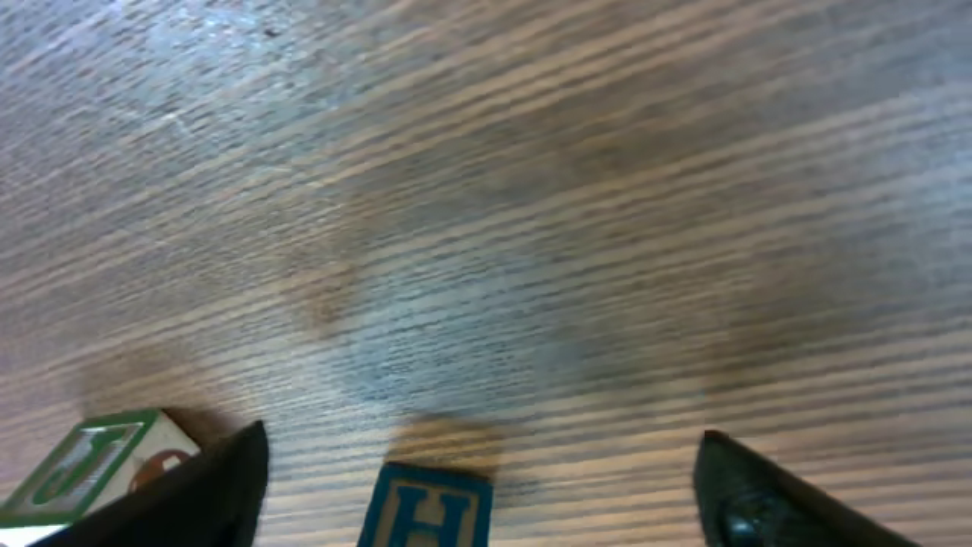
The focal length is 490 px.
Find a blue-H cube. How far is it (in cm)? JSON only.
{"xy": [430, 509], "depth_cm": 12.2}
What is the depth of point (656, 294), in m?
0.088
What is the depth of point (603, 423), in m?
0.110
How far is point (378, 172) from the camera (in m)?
0.080
